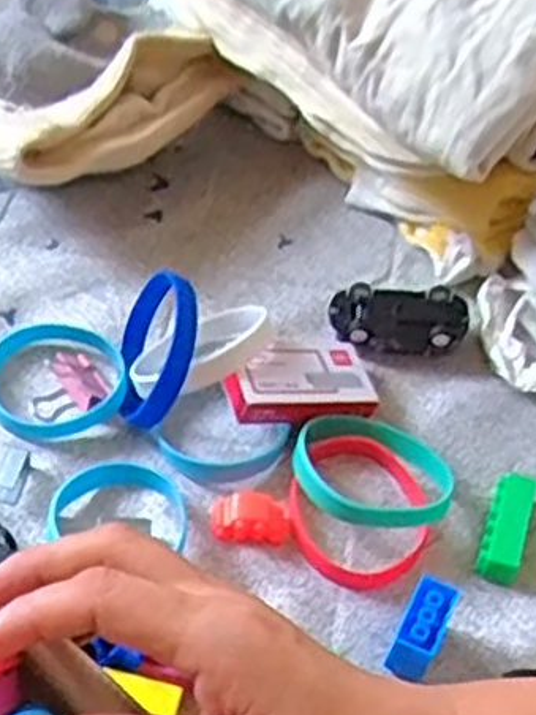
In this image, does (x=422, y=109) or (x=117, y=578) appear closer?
(x=117, y=578)

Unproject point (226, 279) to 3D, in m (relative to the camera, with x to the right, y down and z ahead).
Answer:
(-0.022, -0.039, 0.551)

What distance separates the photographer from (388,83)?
1.619 ft

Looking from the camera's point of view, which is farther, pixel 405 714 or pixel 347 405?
pixel 347 405

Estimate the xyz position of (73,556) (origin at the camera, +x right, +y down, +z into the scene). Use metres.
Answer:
(-0.061, 0.062, 0.316)

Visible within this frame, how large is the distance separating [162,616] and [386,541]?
18.4 cm

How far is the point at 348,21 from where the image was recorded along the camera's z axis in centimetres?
49.6

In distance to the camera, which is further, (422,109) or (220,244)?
(220,244)

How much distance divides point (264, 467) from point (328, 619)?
0.259 feet

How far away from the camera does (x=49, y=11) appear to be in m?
0.612

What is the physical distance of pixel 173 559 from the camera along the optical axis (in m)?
0.315

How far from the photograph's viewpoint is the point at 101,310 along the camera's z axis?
53.1cm

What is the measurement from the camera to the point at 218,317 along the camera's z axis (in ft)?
1.692

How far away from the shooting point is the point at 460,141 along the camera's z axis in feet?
1.538

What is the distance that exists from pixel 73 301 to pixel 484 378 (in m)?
0.208

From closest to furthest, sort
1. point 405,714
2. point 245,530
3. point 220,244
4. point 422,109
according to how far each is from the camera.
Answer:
point 405,714 → point 245,530 → point 422,109 → point 220,244

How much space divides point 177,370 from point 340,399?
0.076m

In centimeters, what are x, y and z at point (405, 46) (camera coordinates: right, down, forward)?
(5.8, -13.3, 48.7)

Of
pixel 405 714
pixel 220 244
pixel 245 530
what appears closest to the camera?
pixel 405 714

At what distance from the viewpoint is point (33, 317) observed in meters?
0.523

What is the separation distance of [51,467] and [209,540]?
81mm

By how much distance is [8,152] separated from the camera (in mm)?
508

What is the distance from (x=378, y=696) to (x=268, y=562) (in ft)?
0.490
